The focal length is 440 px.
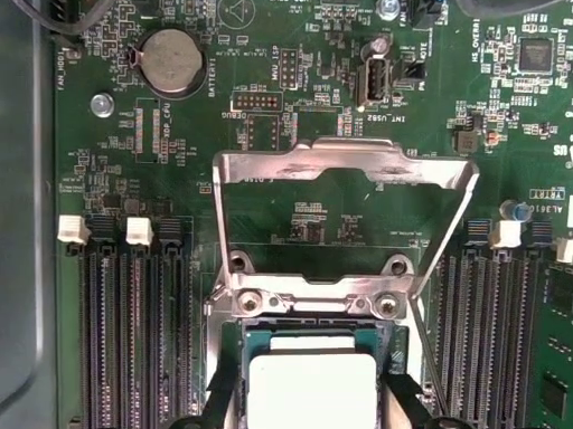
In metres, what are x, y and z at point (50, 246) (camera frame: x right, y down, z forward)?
(-0.081, 0.011, 0.150)

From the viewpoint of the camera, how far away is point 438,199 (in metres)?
0.155

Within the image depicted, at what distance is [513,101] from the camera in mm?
154

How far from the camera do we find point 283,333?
0.495 feet

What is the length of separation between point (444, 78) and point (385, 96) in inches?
0.85

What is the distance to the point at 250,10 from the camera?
5.87 inches

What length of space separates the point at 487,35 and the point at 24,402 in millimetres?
196

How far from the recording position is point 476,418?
158 mm

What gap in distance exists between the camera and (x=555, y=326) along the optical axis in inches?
5.68

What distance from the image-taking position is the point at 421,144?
0.506 ft

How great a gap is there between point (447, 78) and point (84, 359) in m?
0.160

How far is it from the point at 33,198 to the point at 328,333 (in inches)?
4.25

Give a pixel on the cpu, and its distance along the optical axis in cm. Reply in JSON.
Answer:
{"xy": [313, 415], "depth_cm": 14.6}

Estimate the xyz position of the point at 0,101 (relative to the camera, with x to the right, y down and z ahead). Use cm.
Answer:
(-8.2, -3.2, 12.5)

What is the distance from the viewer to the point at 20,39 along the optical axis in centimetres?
13.3
